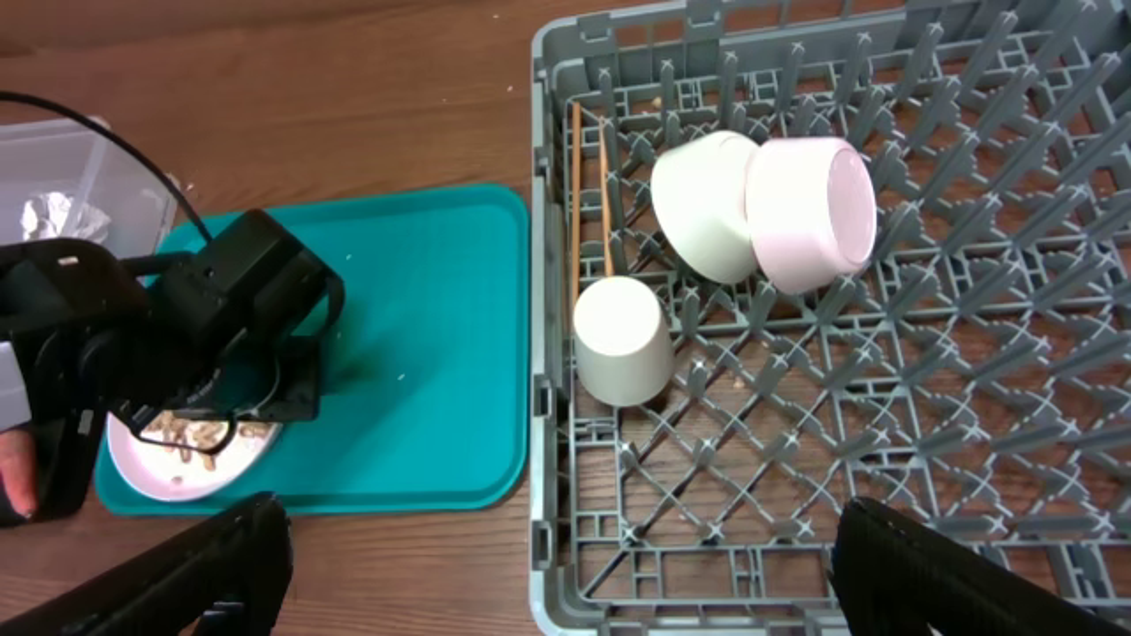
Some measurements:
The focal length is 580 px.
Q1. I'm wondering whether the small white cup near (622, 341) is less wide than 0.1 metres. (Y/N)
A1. Y

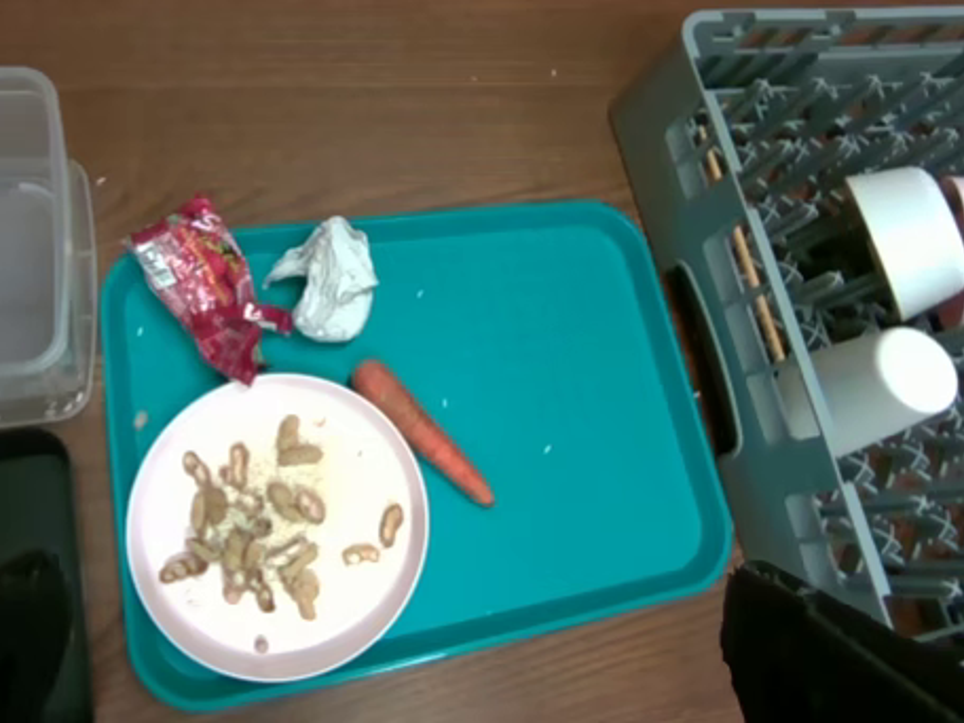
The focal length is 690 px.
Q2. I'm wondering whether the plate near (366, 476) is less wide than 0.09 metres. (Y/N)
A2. N

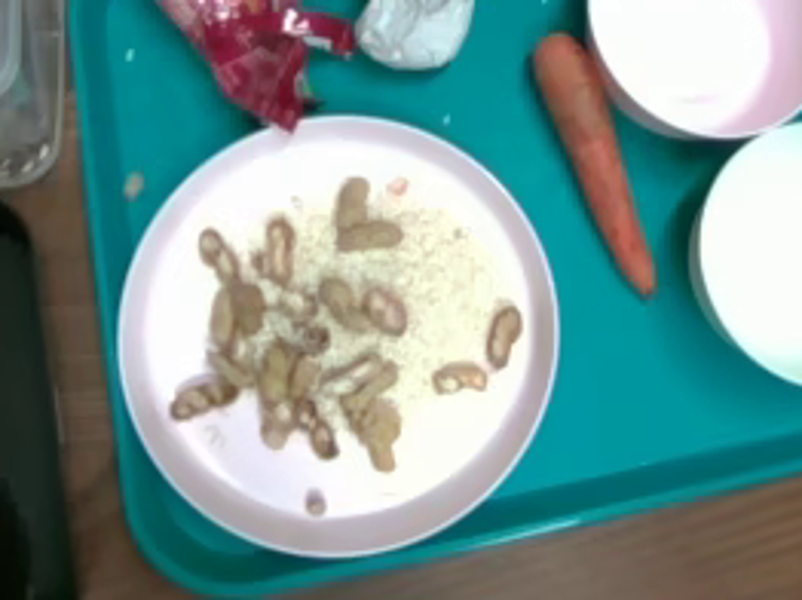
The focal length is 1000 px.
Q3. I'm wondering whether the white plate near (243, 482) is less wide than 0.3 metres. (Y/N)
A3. Y

